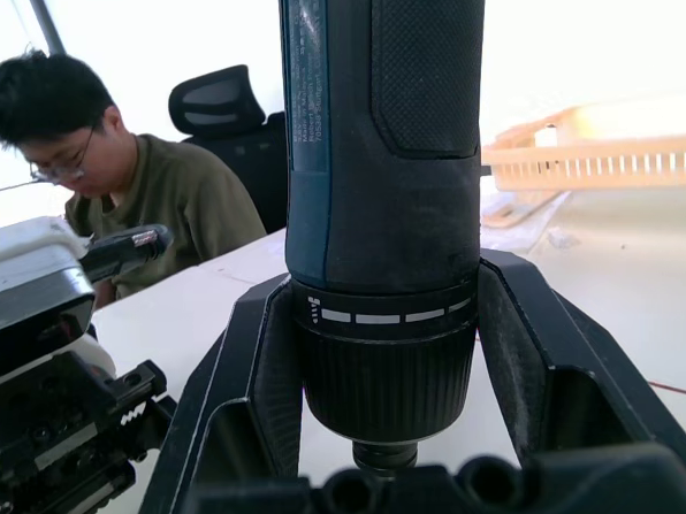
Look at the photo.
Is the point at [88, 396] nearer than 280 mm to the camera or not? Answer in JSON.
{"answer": true}
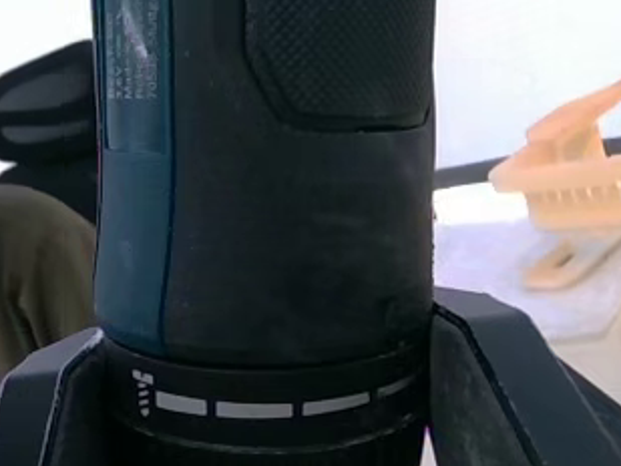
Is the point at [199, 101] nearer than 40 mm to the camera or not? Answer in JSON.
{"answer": false}
